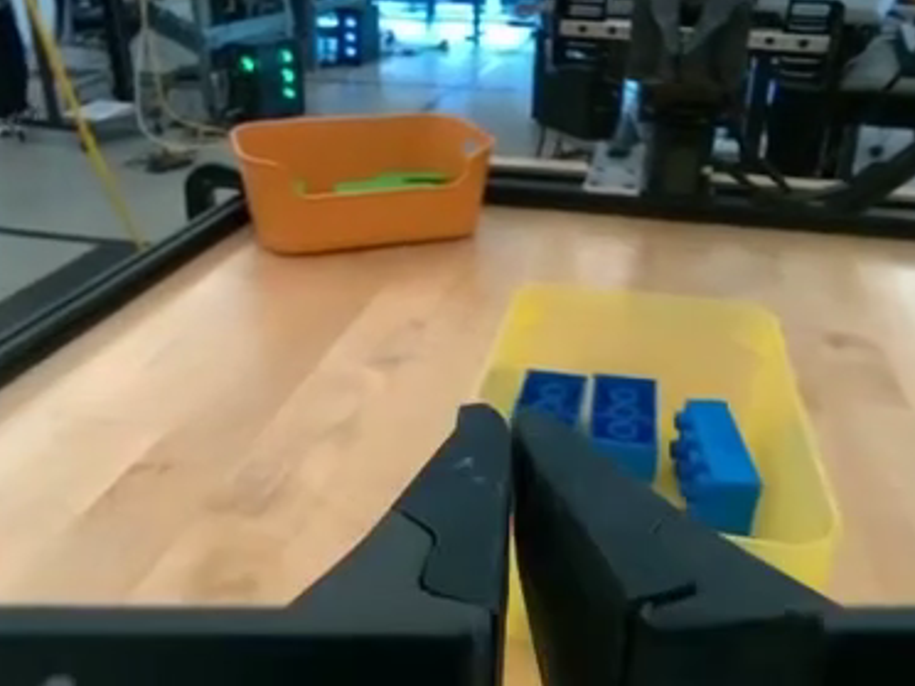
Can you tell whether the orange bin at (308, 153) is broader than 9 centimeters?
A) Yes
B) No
A

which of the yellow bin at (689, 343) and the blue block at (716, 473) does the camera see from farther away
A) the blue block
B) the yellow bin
B

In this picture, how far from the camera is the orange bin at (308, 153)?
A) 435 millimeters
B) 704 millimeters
B

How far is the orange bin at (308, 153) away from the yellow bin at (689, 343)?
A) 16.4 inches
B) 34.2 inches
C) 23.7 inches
A

